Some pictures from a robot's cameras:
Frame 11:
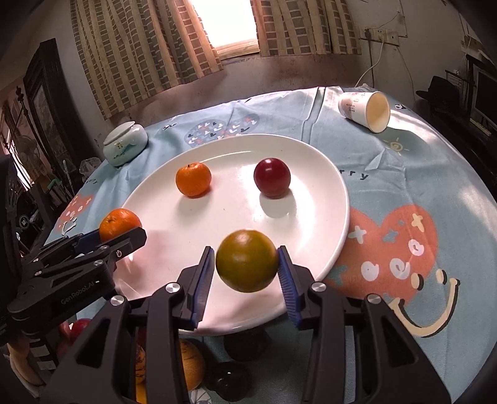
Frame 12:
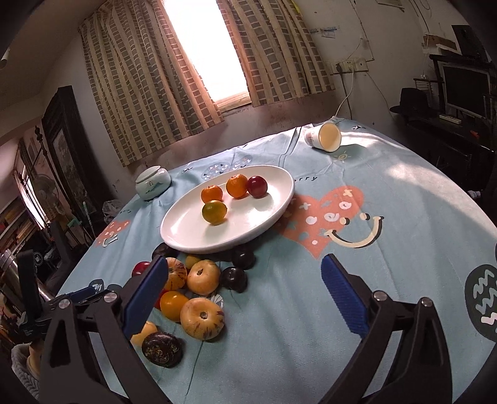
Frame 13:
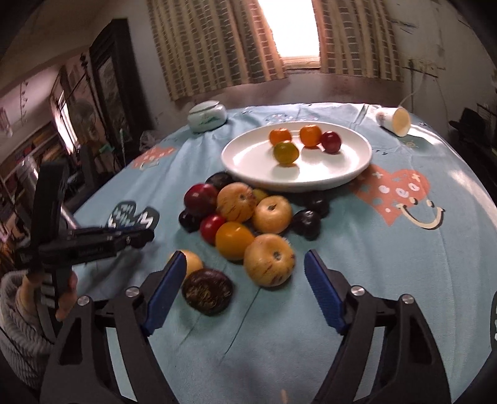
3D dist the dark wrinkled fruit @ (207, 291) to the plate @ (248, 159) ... 0.256 m.
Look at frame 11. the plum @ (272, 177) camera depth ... 0.186 m.
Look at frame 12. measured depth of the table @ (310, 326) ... 0.141 m.
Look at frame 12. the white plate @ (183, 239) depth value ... 0.319 m.
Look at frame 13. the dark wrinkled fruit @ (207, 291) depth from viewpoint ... 0.143 m.
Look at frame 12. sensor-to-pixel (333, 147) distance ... 0.420 m.
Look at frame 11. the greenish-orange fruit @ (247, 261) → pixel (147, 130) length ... 0.603 m.
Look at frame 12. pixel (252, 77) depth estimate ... 0.862 m.
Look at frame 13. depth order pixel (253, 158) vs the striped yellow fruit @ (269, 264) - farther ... Pixel (253, 158).
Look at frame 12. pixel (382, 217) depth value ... 0.201 m.
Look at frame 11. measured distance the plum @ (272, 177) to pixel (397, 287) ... 0.154 m.
